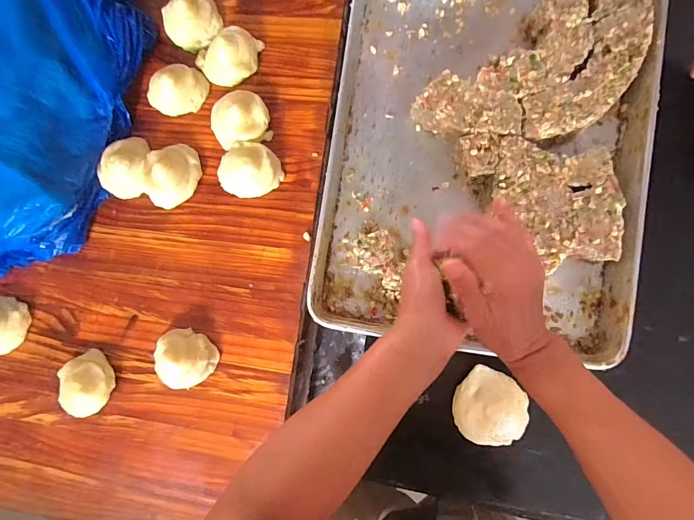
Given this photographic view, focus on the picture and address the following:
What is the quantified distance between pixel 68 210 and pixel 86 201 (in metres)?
0.028

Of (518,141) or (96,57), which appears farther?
(96,57)

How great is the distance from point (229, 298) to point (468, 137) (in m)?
0.386

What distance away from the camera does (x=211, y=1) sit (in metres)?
0.522

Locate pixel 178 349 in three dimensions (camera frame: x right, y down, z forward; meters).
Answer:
(-0.225, 0.120, 0.474)

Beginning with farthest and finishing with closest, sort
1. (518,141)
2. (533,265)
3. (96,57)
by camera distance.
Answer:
1. (96,57)
2. (518,141)
3. (533,265)

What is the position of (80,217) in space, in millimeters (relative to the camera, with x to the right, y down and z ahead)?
(-381, -61, 508)

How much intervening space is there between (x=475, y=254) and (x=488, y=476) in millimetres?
362

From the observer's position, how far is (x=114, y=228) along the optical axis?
52.7 centimetres

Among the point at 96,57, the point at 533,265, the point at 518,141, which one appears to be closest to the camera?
the point at 533,265

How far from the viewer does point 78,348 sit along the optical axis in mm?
516

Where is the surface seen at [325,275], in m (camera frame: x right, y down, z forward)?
(-0.030, 0.022, 0.501)

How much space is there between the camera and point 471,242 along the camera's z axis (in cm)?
31.9

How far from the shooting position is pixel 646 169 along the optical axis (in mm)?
439

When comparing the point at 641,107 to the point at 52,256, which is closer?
the point at 641,107

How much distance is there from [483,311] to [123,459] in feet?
1.735

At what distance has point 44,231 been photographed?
48.1 cm

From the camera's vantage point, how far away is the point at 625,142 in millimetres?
477

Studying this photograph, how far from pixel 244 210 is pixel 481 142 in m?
0.332

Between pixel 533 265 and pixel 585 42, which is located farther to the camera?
pixel 585 42

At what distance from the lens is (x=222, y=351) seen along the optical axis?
1.609 feet

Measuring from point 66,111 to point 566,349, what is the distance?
667 millimetres

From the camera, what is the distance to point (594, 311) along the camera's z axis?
0.476 metres
